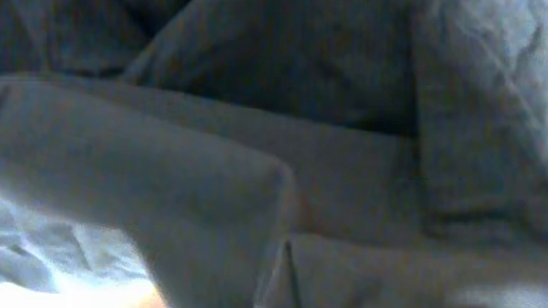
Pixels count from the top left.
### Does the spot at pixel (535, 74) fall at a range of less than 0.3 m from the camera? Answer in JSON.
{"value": true}

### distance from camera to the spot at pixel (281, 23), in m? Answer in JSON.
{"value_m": 0.164}

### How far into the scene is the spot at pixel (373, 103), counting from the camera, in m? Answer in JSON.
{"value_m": 0.161}

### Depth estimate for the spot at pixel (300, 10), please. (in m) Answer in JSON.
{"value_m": 0.159}

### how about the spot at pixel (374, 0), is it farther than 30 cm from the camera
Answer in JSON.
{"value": false}

